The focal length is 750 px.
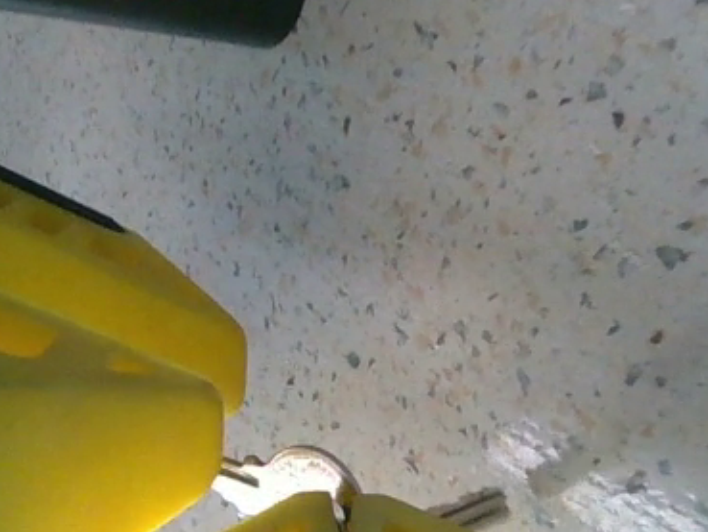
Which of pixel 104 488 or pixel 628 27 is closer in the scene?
pixel 104 488

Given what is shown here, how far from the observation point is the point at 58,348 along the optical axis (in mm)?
88

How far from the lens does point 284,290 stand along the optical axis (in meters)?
0.173

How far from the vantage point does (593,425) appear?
4.57 inches

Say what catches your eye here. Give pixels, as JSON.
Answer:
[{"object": "key ring", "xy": [298, 463]}]

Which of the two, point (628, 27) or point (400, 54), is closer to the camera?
point (628, 27)

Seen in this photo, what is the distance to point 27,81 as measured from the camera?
292 mm

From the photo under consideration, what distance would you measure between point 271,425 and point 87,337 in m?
0.093

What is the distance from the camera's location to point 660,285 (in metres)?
0.107

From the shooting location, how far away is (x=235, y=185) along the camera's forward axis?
0.610 feet

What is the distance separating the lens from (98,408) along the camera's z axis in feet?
0.276

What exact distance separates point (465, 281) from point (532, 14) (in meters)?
0.046

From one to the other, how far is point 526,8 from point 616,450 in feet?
0.230

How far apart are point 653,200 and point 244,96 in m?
0.106

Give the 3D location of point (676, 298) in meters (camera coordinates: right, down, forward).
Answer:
(0.045, 0.005, 0.105)

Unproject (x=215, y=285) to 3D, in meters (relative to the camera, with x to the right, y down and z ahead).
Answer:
(-0.036, 0.005, 0.196)

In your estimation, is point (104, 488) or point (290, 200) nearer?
point (104, 488)

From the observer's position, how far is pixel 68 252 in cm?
11.6
